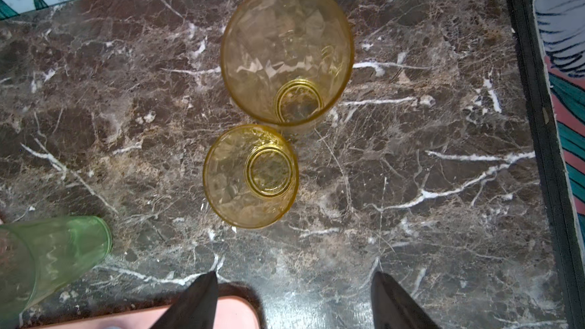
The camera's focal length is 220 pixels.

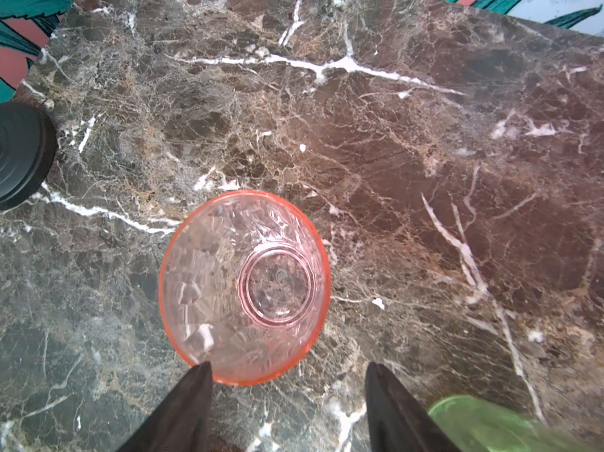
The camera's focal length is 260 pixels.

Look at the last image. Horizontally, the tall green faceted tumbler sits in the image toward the right.
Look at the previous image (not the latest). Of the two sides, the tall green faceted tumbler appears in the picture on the left.
